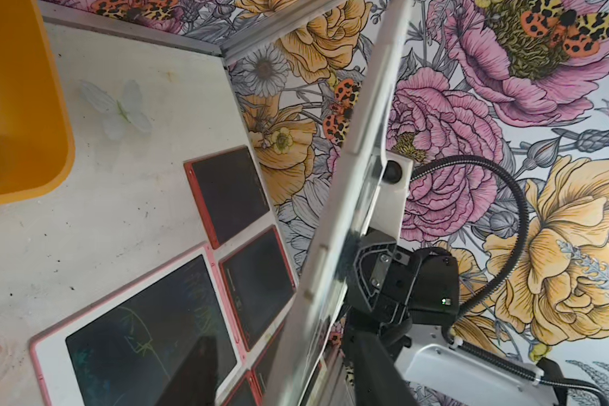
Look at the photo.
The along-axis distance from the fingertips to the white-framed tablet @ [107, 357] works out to 197 millimetres.
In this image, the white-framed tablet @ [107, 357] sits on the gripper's left.
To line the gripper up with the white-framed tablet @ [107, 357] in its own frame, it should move 198 millimetres left and 278 millimetres down.
